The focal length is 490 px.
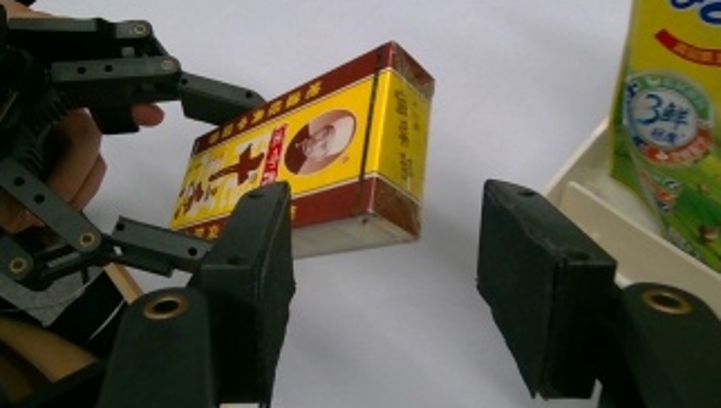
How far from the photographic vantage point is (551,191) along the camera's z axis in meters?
0.230

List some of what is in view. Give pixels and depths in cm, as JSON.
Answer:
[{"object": "tilted box", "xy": [321, 169], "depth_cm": 15.1}]

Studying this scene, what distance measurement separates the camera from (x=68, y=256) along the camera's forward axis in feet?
0.557

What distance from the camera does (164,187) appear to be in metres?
0.350

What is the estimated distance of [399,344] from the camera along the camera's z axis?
26.6cm

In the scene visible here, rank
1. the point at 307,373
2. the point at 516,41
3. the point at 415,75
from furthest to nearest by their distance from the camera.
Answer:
the point at 516,41 > the point at 307,373 > the point at 415,75

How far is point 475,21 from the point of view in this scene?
0.354 metres

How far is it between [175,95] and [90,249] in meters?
0.077

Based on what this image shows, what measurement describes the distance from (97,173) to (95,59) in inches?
2.61

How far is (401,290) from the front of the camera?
0.914 feet

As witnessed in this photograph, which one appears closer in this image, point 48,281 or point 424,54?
point 48,281

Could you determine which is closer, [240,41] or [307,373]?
[307,373]

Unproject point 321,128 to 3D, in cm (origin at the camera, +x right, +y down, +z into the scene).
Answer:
(-1.3, -2.5, 16.0)

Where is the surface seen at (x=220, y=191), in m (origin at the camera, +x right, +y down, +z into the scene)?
(-0.054, -0.005, 0.187)

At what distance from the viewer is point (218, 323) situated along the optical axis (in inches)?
2.80

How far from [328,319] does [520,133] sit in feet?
0.537

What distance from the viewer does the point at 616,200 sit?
0.270m

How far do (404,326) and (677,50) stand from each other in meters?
0.179
